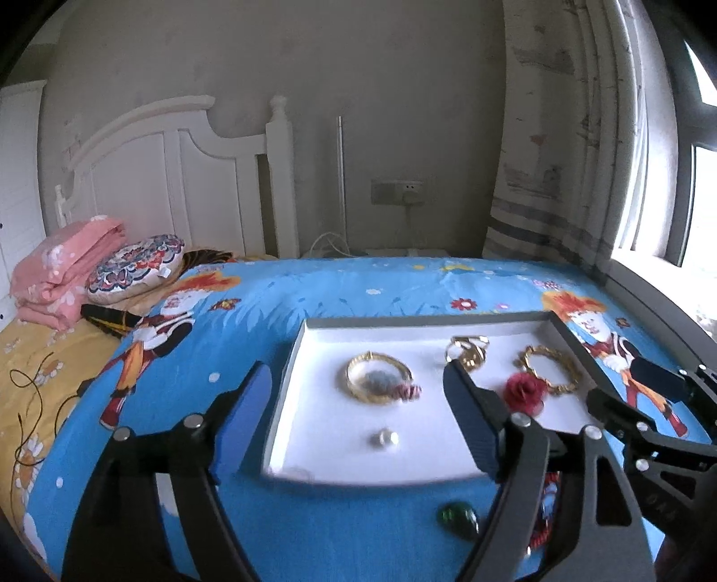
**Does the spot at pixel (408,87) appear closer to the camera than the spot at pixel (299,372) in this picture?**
no

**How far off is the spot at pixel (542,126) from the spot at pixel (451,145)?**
36.3 centimetres

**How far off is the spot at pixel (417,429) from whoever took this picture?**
19.5 centimetres

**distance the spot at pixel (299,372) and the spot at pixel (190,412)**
11.4 centimetres

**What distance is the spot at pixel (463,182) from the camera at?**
86.9 centimetres

